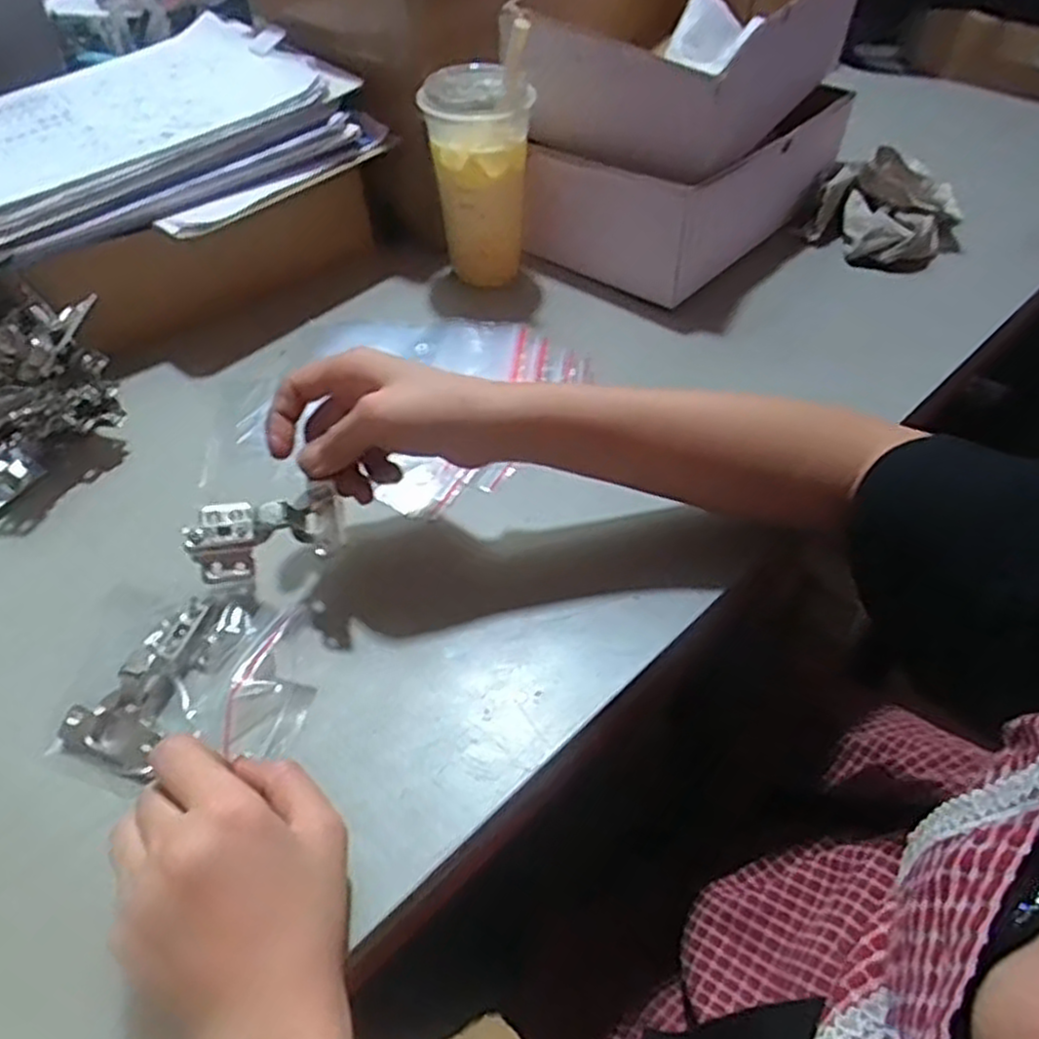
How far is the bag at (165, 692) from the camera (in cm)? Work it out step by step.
Edge pixels: (73, 692), (315, 690)
Physical size ≈ 13.1 cm
Size in pixels = √((315 − 73)² + (692 − 690)²) = 242 px
Focal length ≈ 780 px
Depth = focal length × physical size ÷ size in pixels = 780 × 13.1 ÷ 242 = 42.2 cm
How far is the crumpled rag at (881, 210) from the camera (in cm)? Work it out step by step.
Edge pixels: (802, 225), (959, 224)
Physical size ≈ 15.9 cm
Size in pixels = √((959 − 802)² + (225 − 224)²) = 157 px
Depth = focal length × physical size ÷ size in pixels = 780 × 15.9 ÷ 157 = 79.0 cm
